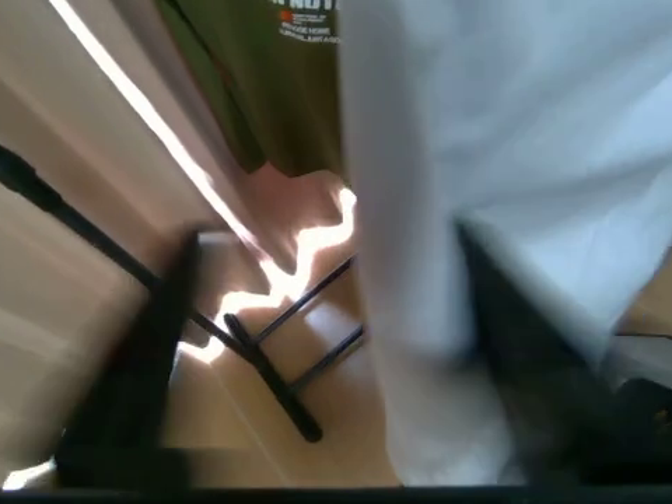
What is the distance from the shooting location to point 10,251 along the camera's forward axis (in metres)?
0.725

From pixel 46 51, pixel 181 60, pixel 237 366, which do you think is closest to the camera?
pixel 46 51

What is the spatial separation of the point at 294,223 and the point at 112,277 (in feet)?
1.536

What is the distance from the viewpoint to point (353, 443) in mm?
1081

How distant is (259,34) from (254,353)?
84.2cm

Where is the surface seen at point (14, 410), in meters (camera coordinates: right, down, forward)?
(-0.742, 0.368, 0.976)

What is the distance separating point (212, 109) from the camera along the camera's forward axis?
2.579 feet

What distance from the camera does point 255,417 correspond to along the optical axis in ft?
3.781

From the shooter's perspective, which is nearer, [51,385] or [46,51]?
[46,51]

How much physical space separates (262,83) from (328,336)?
2.354 feet

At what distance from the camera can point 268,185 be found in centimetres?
102.5

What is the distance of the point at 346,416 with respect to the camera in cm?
111.3

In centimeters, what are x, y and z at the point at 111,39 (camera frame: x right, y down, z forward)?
(-30.5, -28.8, 59.0)

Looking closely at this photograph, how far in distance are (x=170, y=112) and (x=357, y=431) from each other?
0.817 m

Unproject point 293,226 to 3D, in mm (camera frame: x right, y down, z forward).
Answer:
(-117, -68, 1202)

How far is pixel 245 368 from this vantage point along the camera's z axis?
121.8cm

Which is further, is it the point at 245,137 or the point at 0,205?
the point at 245,137

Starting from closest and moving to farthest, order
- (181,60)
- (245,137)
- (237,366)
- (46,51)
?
(46,51) < (181,60) < (245,137) < (237,366)

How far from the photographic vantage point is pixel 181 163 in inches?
32.03

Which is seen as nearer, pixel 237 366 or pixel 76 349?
pixel 76 349

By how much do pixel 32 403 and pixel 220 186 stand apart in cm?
68.8

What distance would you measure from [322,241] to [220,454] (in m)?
0.626

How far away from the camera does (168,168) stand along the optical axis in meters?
0.813
